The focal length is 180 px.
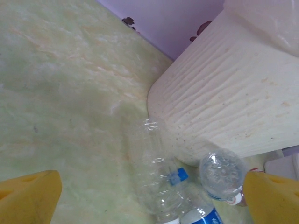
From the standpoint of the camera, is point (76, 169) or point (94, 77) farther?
point (94, 77)

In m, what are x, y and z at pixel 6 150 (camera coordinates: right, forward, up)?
(-0.156, 0.198, -0.043)

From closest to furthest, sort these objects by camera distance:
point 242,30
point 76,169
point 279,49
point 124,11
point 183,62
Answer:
1. point 279,49
2. point 242,30
3. point 76,169
4. point 183,62
5. point 124,11

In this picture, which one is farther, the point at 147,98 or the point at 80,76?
the point at 147,98

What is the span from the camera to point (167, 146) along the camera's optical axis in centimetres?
26.7

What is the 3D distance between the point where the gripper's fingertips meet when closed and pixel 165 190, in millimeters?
160

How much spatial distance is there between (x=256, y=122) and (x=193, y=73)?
0.11 metres

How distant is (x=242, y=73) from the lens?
0.704ft

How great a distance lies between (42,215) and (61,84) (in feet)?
0.75

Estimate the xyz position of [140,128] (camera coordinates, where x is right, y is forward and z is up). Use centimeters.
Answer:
(-1.3, 27.9, -2.5)

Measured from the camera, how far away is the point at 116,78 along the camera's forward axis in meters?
0.35

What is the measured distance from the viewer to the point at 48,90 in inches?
10.18

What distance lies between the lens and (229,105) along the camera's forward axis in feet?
0.78

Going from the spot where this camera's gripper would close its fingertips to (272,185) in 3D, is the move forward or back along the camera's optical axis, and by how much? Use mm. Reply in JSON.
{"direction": "back", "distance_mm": 25}

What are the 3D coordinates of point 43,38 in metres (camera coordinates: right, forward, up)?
(-0.171, 0.293, 0.119)

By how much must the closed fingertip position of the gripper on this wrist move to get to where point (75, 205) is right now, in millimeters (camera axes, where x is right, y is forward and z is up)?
(-88, 119, -81)

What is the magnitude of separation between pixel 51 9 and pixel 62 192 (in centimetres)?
31.4

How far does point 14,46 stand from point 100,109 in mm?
148

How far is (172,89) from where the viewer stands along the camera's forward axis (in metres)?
0.31

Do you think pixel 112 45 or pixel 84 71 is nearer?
pixel 84 71

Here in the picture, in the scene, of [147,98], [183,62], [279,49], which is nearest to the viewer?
[279,49]

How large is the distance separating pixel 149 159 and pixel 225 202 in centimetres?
23.8

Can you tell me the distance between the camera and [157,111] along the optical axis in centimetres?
33.7

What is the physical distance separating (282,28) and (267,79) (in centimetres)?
5.1

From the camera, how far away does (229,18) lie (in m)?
0.23

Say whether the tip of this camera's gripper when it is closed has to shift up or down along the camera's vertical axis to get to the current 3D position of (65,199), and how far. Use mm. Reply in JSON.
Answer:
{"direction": "down", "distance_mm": 71}

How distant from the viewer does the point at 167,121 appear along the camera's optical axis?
1.046 ft
